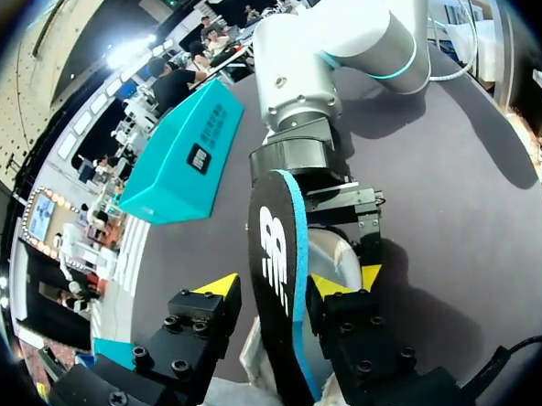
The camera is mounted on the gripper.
> How far apart, point to point, are point (355, 196) and the insole @ (276, 251)? I need it in cm.
I get 10.5 cm.
> Tell me which of the insole @ (276, 251) and point (362, 62) sits nearer to the lens.
The insole @ (276, 251) is closest.
> How far does the camera sit from point (265, 161)? I need it in cm.
It's about 14.0 cm away.
> What distance separates point (234, 284) from the camera? I need it in cm.
10.4 cm.
> hey which is further back, point (259, 335) or point (188, 115)
I'd go with point (188, 115).
> Identify whichever of point (355, 196) and point (123, 277) lies farther from the camera.
The more distant is point (123, 277).
> How much is the distance from point (123, 277) to point (188, 115)? I need it in cm.
Approximately 327.2 cm.
